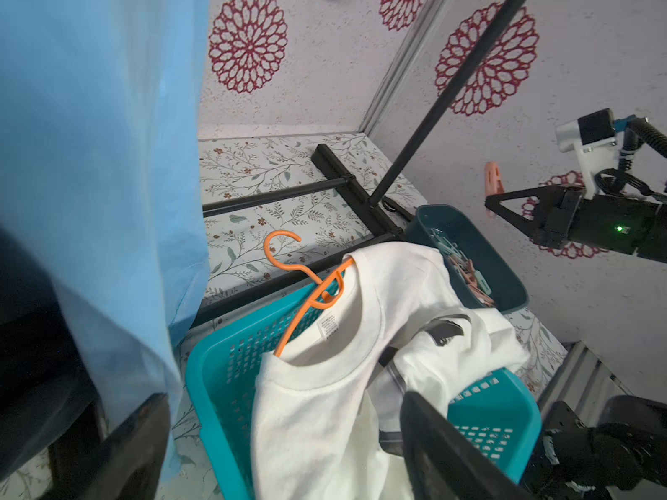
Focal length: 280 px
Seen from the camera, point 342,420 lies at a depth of 25.2 centimetres.
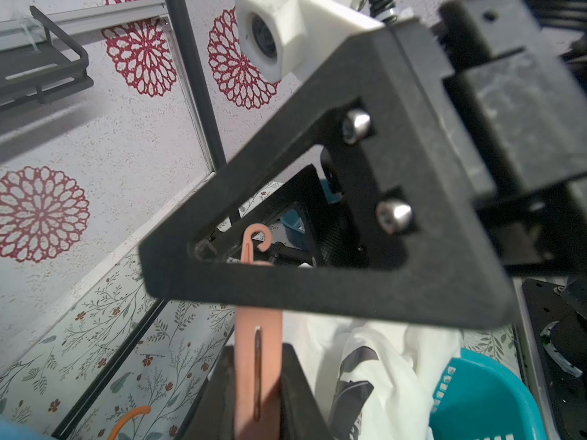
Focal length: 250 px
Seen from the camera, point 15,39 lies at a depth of 32.1 centimetres.
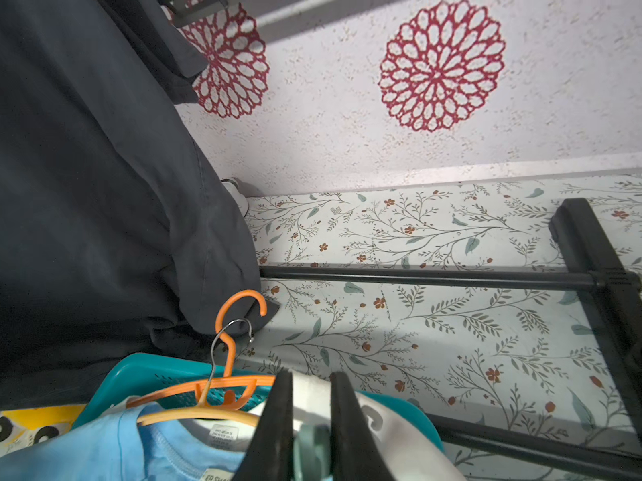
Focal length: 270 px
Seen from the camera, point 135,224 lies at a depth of 32.7 centimetres.
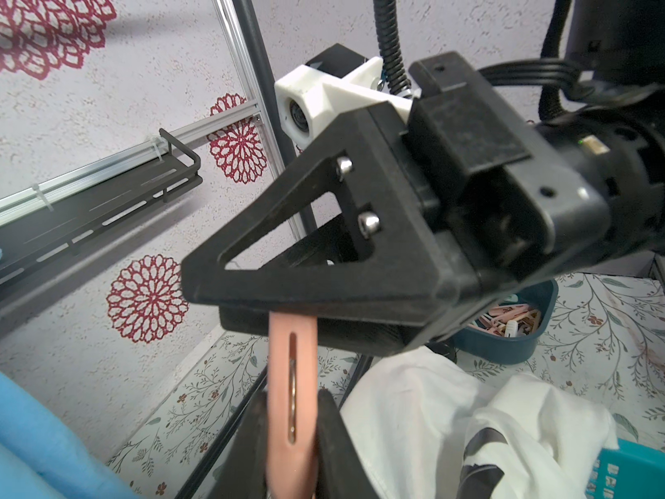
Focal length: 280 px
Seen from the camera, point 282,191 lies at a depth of 8.7 centimetres.
